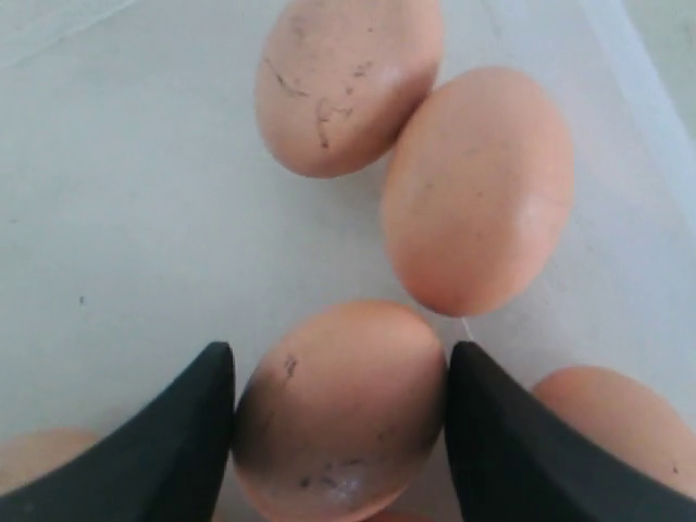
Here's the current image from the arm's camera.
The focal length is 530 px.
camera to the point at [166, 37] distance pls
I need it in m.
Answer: Roughly 0.182 m.
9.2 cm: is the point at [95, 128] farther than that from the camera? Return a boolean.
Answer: True
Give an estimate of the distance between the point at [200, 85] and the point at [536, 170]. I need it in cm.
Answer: Roughly 11.8 cm.
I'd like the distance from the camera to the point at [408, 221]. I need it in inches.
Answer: Roughly 4.5 in.
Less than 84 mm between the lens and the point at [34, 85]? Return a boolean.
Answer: False
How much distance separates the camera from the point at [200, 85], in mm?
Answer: Roughly 177 mm.
